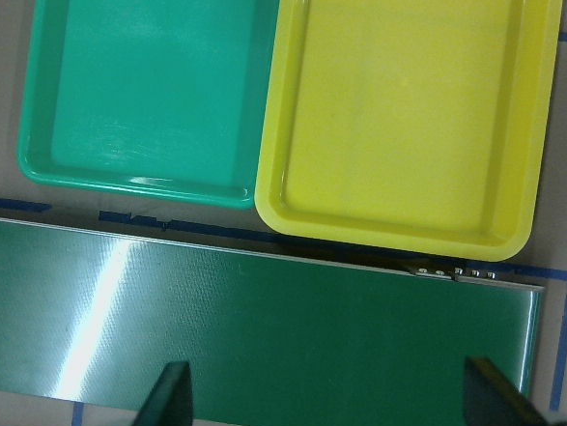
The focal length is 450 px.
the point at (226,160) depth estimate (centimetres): 45.3
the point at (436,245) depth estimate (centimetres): 41.8
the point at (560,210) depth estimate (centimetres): 43.9
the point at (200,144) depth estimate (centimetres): 45.4
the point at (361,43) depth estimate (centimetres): 44.2
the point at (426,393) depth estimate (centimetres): 38.2
